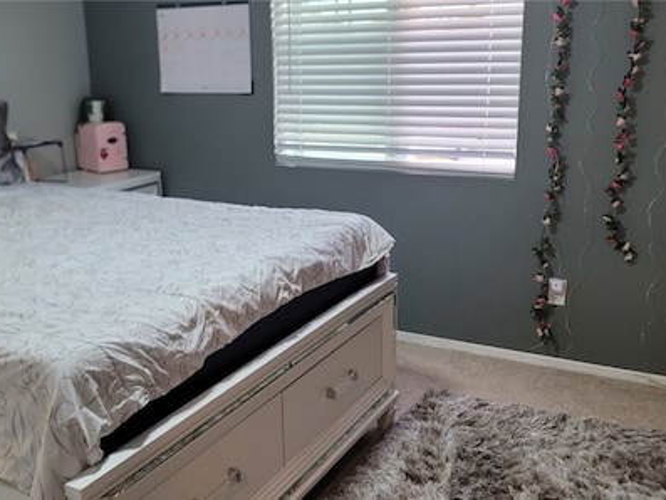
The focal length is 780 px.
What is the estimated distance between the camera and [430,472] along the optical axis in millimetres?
2443

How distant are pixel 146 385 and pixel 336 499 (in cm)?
96

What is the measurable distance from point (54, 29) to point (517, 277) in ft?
8.36

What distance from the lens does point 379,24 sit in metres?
3.32

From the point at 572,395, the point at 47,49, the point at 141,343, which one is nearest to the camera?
the point at 141,343

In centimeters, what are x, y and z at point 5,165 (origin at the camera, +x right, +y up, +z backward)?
(-143, 37, -330)

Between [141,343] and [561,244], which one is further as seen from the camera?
[561,244]

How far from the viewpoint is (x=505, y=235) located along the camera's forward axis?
3275mm

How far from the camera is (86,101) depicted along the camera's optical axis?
13.2 feet

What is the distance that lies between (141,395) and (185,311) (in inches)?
10.0

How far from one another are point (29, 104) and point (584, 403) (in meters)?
2.86

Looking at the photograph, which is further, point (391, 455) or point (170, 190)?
point (170, 190)

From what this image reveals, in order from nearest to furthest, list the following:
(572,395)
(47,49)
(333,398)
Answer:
(333,398), (572,395), (47,49)

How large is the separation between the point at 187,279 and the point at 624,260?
1.89 m

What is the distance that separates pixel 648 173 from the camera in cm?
297

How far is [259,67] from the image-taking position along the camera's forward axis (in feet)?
11.9

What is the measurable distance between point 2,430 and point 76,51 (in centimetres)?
297

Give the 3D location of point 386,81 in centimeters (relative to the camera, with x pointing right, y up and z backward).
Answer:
(23, 73, -338)

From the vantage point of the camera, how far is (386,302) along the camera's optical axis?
8.72ft

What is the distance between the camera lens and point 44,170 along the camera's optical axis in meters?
3.90

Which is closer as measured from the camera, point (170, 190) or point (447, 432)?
point (447, 432)

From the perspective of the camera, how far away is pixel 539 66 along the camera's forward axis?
3.05 m

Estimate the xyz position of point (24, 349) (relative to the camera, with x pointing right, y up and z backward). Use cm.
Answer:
(-61, -20, -149)
